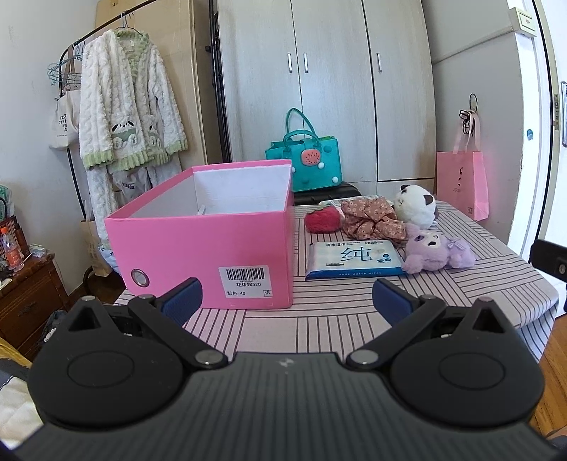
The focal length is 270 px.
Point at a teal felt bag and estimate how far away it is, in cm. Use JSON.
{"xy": [307, 166], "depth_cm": 101.6}
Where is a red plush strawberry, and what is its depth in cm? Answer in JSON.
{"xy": [322, 218], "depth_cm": 41.0}
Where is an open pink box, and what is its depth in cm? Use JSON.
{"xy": [213, 245], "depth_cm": 23.1}
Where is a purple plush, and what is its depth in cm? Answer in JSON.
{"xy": [432, 250], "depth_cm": 28.2}
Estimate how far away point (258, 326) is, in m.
0.24
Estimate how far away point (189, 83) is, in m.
1.13
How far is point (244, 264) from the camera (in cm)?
23.7
